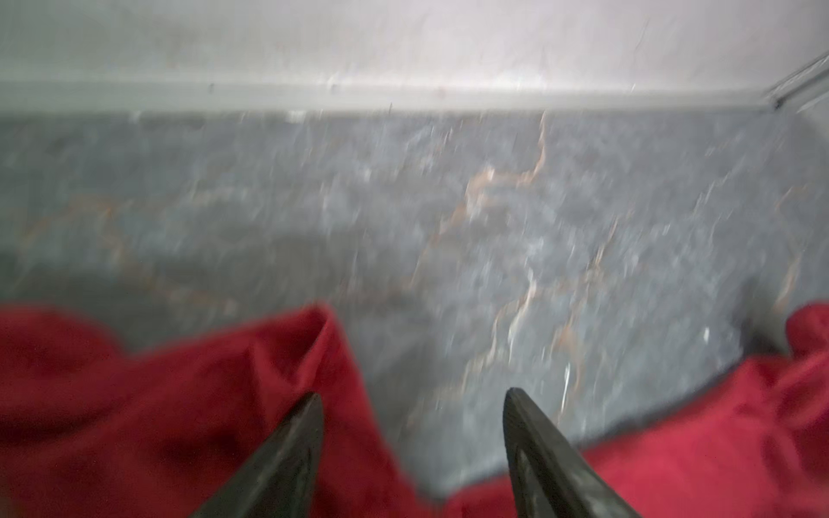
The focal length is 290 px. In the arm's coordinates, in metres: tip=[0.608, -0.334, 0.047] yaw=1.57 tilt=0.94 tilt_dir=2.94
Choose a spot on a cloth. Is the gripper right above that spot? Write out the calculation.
Cloth: at (162, 454)
Where the gripper would land: (397, 411)
Error right in the image ≈ -0.073 m
Error up in the image ≈ -0.008 m
Image right, in the arm's axes = (cos(yaw), sin(yaw)) = (cos(1.57), sin(1.57)) = (0.001, 1.000)
Image up, in the arm's axes = (-sin(yaw), cos(yaw)) = (-1.000, 0.001)
Move = error right · image right + error up · image up = -0.073 · (0.001, 1.000) + (-0.008) · (-1.000, 0.001) = (0.008, -0.073) m
Goal = tip + move = (0.608, -0.334) + (0.008, -0.073) = (0.616, -0.407) m
Length of the move = √(0.008² + (-0.073)²) = 0.073 m
Lined up (within 0.02 m)? 0.073 ≥ 0.02, so no
